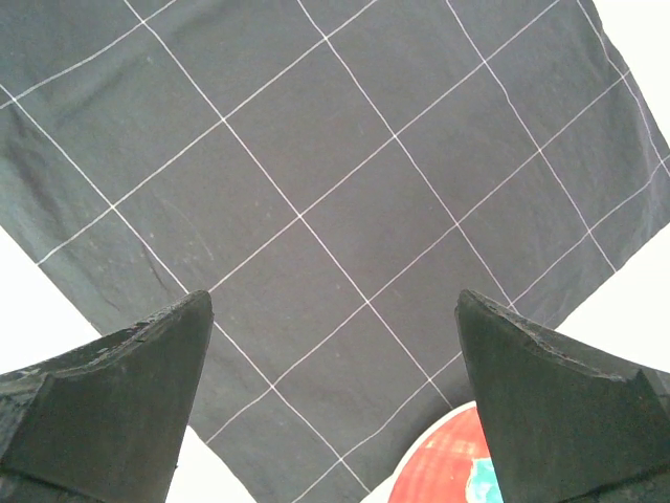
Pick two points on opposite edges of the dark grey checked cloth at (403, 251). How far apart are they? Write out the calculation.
True size ≈ 49.2 cm
Endpoints: (26, 251), (634, 251)
Size in the image = 634 − 26 = 608 px
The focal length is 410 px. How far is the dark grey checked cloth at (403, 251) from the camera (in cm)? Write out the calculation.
Depth = focal length × true size / size in the image = 410 × 49.2 / 608 = 33.2 cm
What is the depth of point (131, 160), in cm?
28.0
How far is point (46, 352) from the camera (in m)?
0.28
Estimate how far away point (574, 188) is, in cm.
35.1
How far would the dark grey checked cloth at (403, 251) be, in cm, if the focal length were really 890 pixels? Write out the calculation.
Depth = focal length × true size / size in the image = 890 × 49.2 / 608 = 72.0 cm
